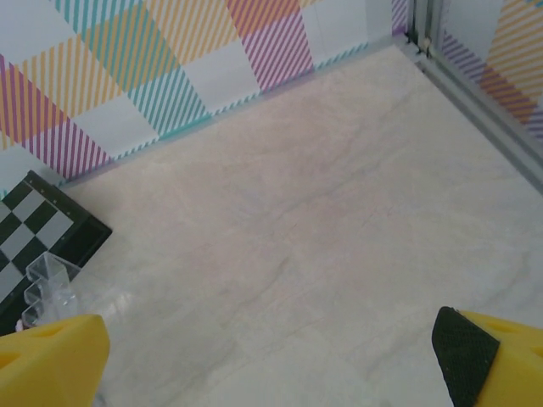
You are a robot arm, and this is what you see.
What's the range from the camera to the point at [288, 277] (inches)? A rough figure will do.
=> 13 in
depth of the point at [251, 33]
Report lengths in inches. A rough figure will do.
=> 17 in
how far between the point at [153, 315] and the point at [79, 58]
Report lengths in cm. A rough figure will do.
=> 32 cm
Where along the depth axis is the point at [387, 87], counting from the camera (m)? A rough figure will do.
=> 0.42 m
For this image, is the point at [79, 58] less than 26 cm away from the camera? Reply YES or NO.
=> NO
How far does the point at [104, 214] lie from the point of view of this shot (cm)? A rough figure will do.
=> 45 cm
